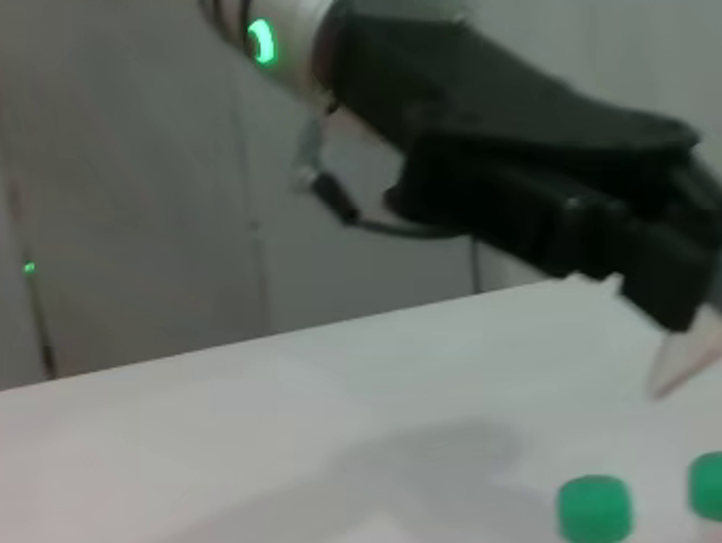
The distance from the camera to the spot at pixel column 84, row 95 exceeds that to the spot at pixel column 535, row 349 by 4 ft.
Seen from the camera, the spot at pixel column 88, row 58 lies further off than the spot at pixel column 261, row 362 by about 4 ft.
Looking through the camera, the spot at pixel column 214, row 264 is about 7 ft away.
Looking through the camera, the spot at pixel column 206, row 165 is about 7 ft away.
